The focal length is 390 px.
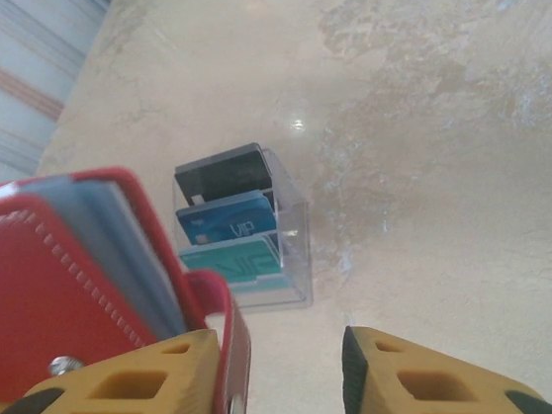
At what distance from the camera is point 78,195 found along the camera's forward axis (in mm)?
87

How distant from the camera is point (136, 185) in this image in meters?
0.097

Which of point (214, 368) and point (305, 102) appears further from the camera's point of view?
point (305, 102)

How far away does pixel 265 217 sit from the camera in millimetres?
308

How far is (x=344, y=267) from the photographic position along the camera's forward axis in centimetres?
31.5

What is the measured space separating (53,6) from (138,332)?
2.506ft

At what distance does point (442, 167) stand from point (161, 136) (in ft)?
1.102

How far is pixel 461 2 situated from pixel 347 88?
124mm

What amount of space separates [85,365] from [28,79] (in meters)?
0.704

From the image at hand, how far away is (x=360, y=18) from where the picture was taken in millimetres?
396

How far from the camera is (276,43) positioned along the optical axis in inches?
17.52

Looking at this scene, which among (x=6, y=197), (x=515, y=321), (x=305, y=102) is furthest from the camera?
(x=305, y=102)

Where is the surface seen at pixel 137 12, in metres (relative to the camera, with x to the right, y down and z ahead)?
(-0.228, -0.320, 0.637)

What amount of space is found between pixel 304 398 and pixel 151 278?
236 millimetres

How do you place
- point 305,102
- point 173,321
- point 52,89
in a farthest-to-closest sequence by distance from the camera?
1. point 52,89
2. point 305,102
3. point 173,321

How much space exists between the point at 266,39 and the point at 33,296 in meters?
0.428

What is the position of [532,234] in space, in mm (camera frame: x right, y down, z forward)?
(173, 19, 258)

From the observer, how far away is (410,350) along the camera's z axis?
78 millimetres

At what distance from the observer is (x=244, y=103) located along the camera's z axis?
437mm

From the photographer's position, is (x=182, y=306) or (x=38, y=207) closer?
(x=38, y=207)

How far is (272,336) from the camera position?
325 millimetres

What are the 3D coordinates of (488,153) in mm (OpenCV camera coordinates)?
(160, -40, 290)

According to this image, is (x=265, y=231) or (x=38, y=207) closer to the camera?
(x=38, y=207)
